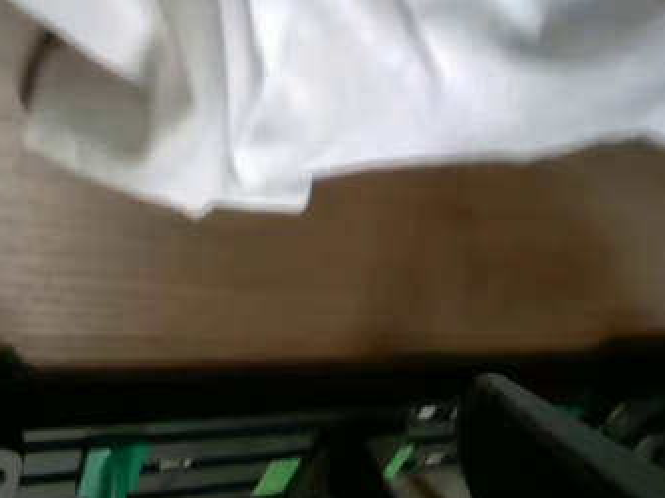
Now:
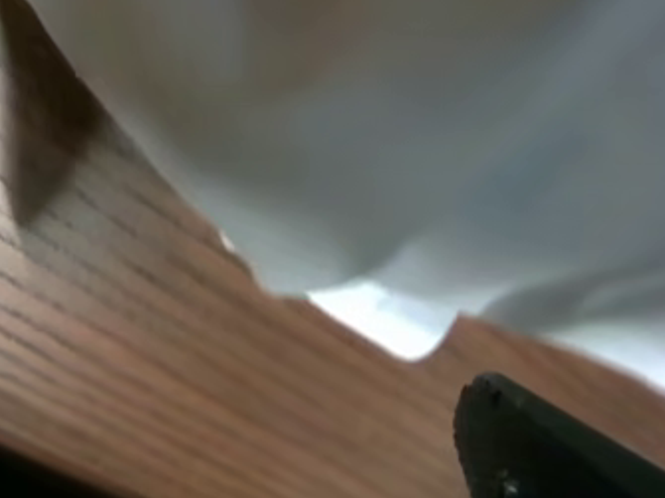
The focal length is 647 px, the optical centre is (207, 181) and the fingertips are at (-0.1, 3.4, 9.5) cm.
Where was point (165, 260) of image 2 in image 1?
[151, 224]
